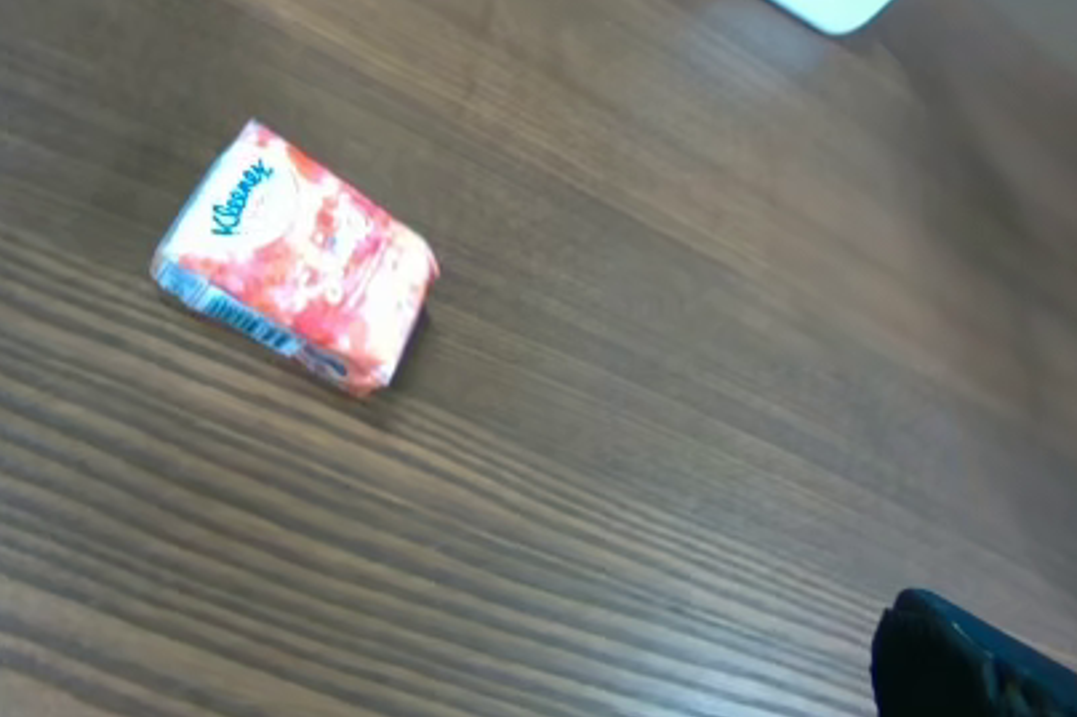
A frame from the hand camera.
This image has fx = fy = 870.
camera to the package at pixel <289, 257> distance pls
24.0 centimetres.
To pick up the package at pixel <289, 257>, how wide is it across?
I'd put it at 7.1 centimetres.
